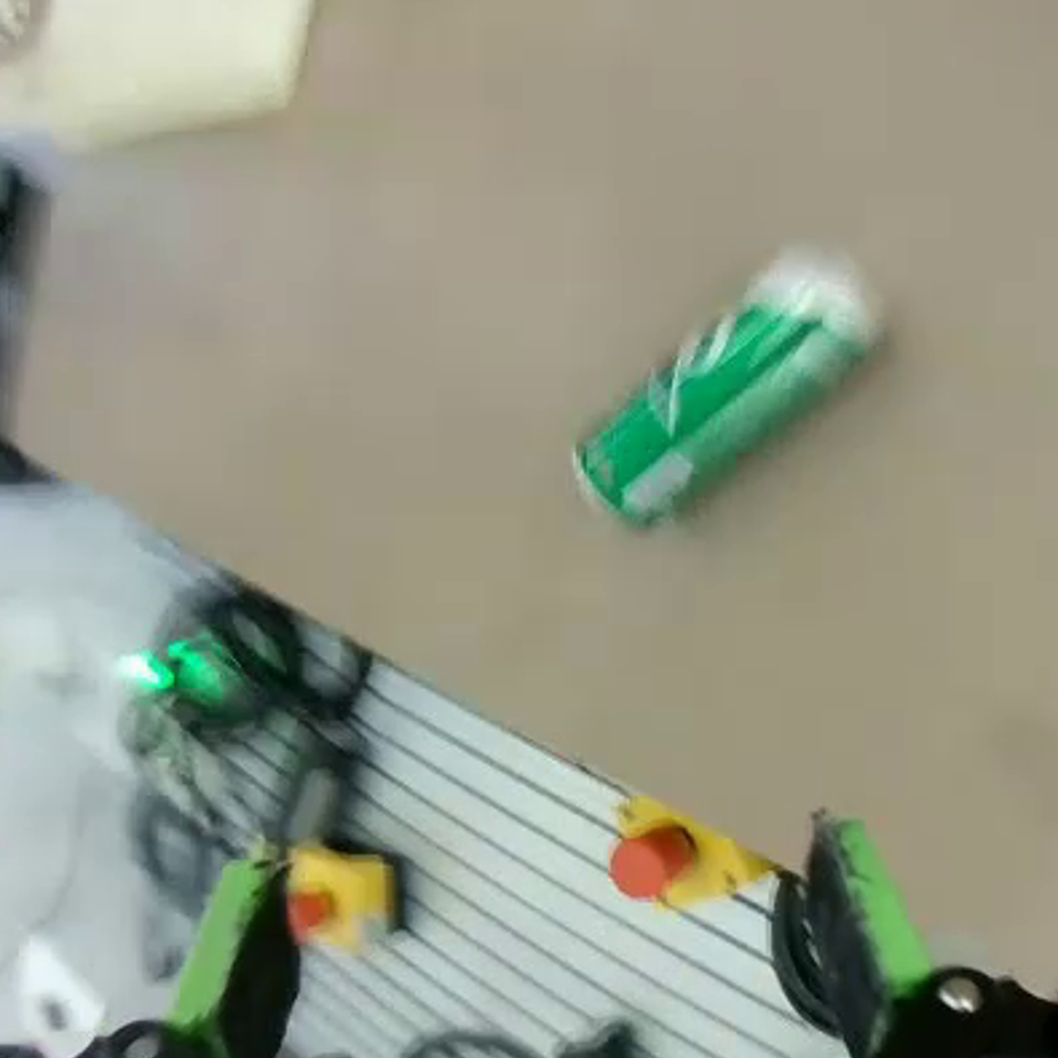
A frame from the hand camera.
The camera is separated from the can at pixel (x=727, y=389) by 0.368 m.
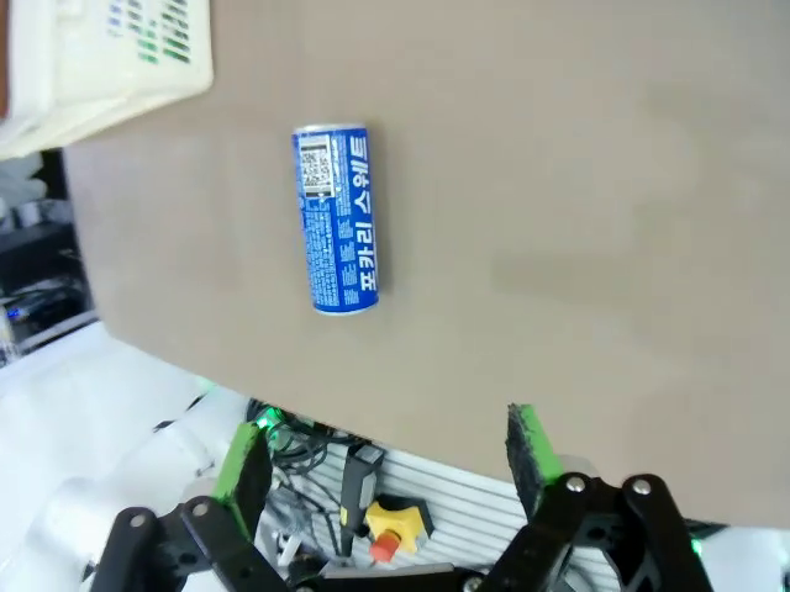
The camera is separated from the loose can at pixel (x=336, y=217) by 0.304 m.
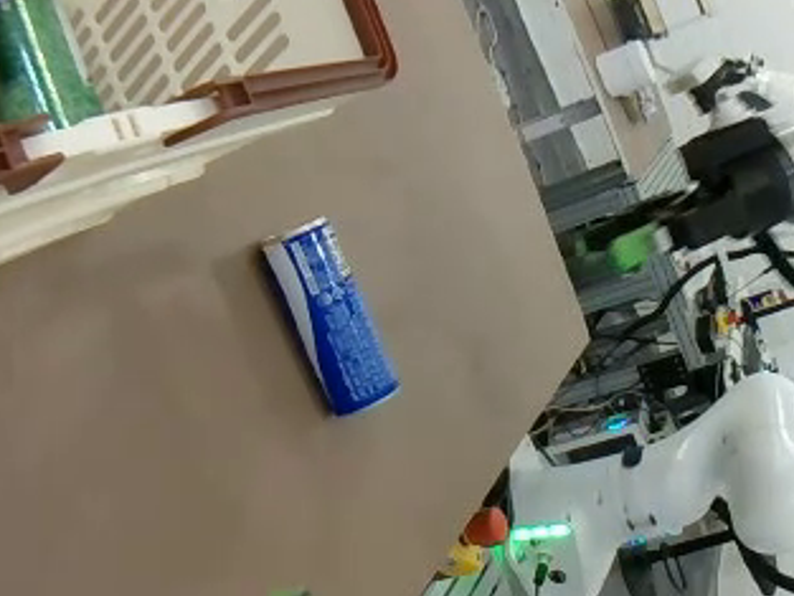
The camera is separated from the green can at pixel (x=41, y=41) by 0.399 m.
